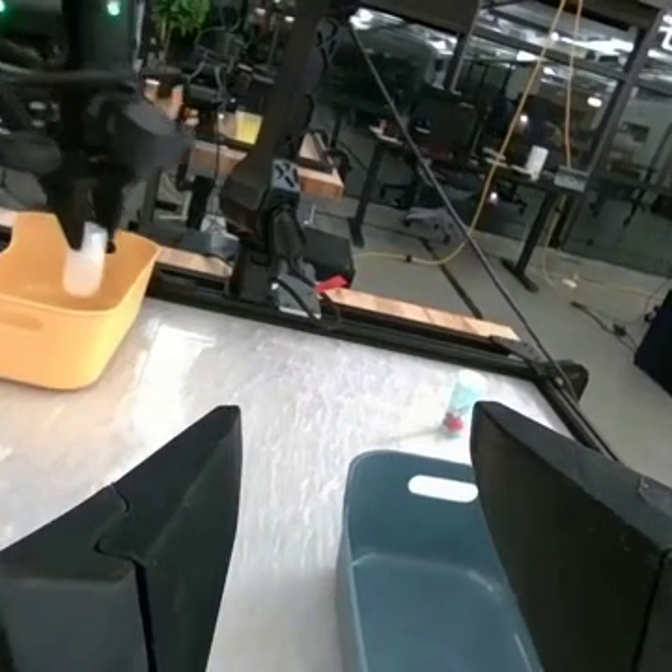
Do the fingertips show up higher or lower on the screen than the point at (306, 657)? higher
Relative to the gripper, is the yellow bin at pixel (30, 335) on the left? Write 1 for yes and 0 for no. 1
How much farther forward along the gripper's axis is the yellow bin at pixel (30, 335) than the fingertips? about 0.320 m
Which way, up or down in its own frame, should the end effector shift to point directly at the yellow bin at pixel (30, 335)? down
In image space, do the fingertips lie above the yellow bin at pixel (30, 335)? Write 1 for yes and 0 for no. 0
